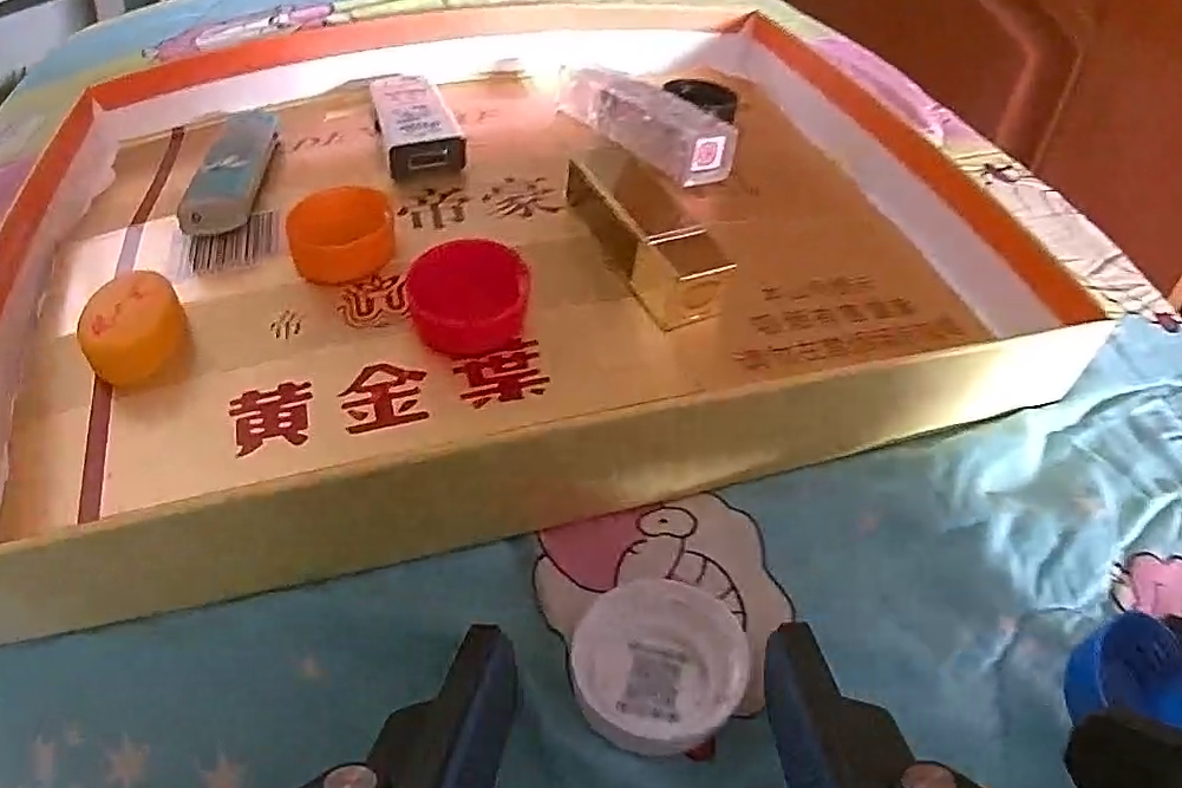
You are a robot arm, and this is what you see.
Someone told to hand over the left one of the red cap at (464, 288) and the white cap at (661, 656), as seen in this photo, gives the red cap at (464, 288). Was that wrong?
No
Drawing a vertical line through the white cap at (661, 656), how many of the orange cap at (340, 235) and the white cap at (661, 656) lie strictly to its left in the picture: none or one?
One
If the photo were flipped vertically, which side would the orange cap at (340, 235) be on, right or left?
Left
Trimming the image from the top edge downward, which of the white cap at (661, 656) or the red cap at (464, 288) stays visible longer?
The white cap
